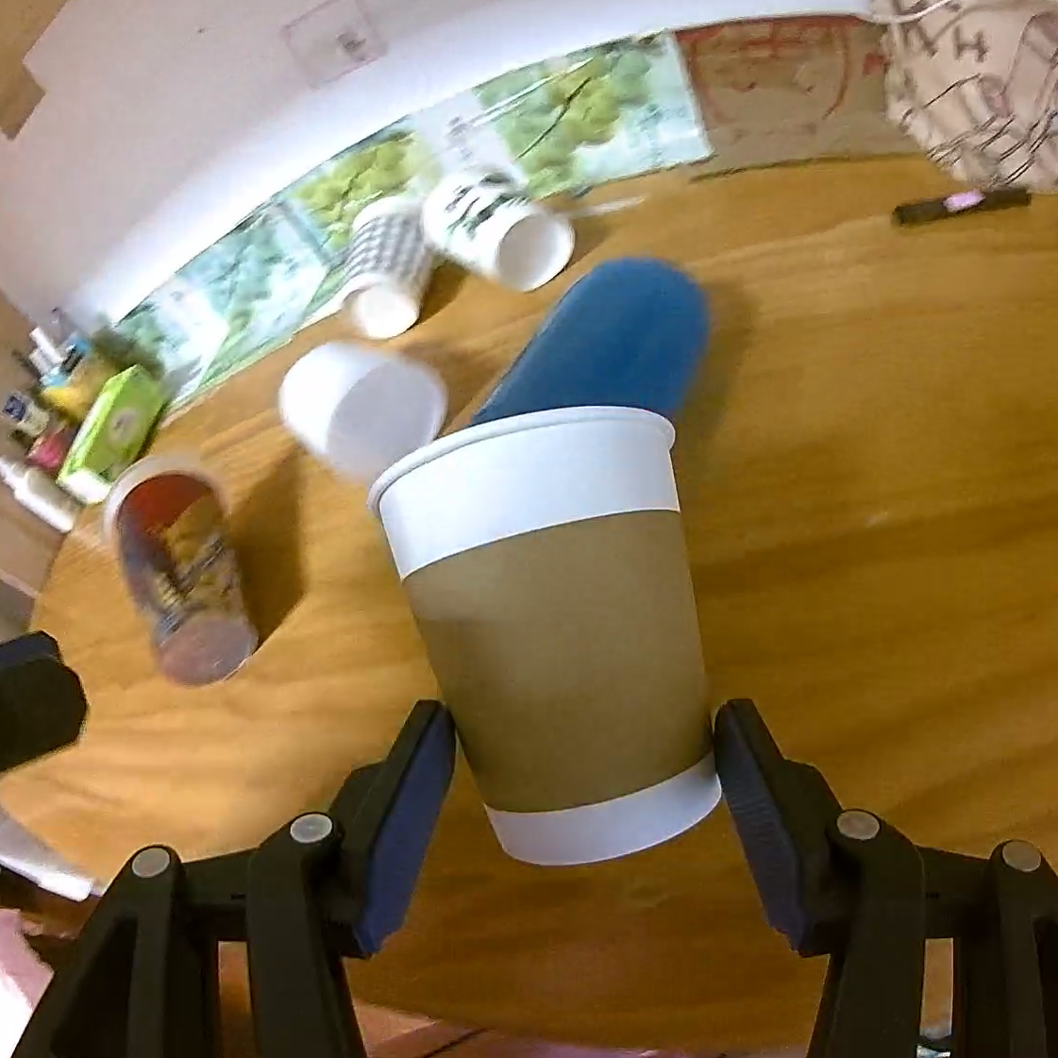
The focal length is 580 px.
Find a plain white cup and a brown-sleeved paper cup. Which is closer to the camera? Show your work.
Plain white cup: at (360, 408), depth ~ 24.9 cm
Brown-sleeved paper cup: at (532, 536), depth ~ 9.8 cm
Depths: 9.8 < 24.9
Closer to the camera: brown-sleeved paper cup
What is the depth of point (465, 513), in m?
0.10
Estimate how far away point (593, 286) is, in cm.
21.6
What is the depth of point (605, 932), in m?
0.16
